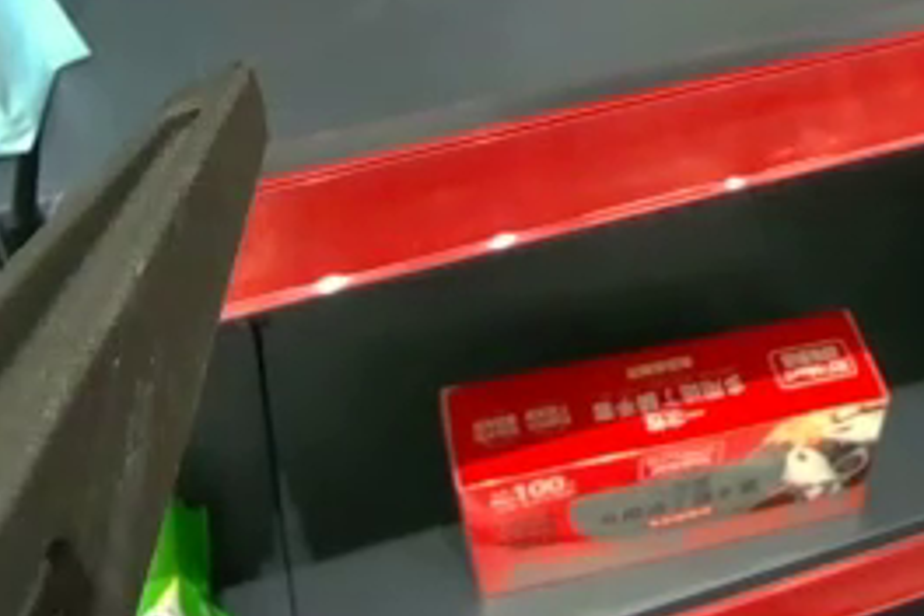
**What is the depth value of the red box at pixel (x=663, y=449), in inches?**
~24.2 in.

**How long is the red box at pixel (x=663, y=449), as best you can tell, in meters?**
~0.234 m.

